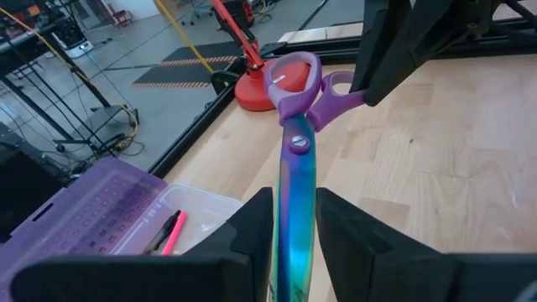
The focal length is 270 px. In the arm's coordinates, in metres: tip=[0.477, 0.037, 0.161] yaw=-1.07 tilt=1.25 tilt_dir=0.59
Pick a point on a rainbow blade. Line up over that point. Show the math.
Rainbow blade: at (295, 205)
Going straight down, the gripper lands at: (295, 200)
Gap right in the image ≈ 0.001 m
Gap up in the image ≈ -0.009 m
Image right, in the arm's axes = (cos(yaw), sin(yaw)) = (cos(-1.07), sin(-1.07)) = (0.480, -0.877)
Image up, in the arm's axes = (-sin(yaw), cos(yaw)) = (0.877, 0.480)
Move = gap right × image right + gap up × image up = 0.001 × (0.480, -0.877) + (-0.009) × (0.877, 0.480) = (-0.007, -0.005) m
Goal = tip + move = (0.477, 0.037) + (-0.007, -0.005) = (0.470, 0.032) m
Distance to move = √((-0.007)² + (-0.005)²) = 0.009 m
Lined up already (within 0.02 m)? 0.009 < 0.02, so yes
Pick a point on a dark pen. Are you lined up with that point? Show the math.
Dark pen: at (164, 231)
Going straight down, the gripper lands at: (295, 200)
Gap right in the image ≈ -0.193 m
Gap up in the image ≈ 0.126 m (measured parallel to the ground, though from here the point appears below the landing spot)
Image right, in the arm's axes = (cos(yaw), sin(yaw)) = (cos(-1.07), sin(-1.07)) = (0.480, -0.877)
Image up, in the arm's axes = (-sin(yaw), cos(yaw)) = (0.877, 0.480)
Move = gap right × image right + gap up × image up = -0.193 × (0.480, -0.877) + 0.126 × (0.877, 0.480) = (0.018, 0.230) m
Goal = tip + move = (0.477, 0.037) + (0.018, 0.230) = (0.495, 0.267) m
Distance to move = √(0.018² + 0.230²) = 0.231 m
Lined up (within 0.02 m)? 0.231 ≥ 0.02, so no
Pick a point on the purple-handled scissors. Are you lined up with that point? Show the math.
Purple-handled scissors: at (304, 116)
Going straight down, the gripper lands at: (295, 200)
Gap right in the image ≈ 0.010 m
Gap up in the image ≈ 0.054 m
Image right, in the arm's axes = (cos(yaw), sin(yaw)) = (cos(-1.07), sin(-1.07)) = (0.480, -0.877)
Image up, in the arm's axes = (-sin(yaw), cos(yaw)) = (0.877, 0.480)
Move = gap right × image right + gap up × image up = 0.010 × (0.480, -0.877) + 0.054 × (0.877, 0.480) = (0.052, 0.017) m
Goal = tip + move = (0.477, 0.037) + (0.052, 0.017) = (0.529, 0.054) m
Distance to move = √(0.052² + 0.017²) = 0.055 m
Lined up (within 0.02 m)? 0.055 ≥ 0.02, so no
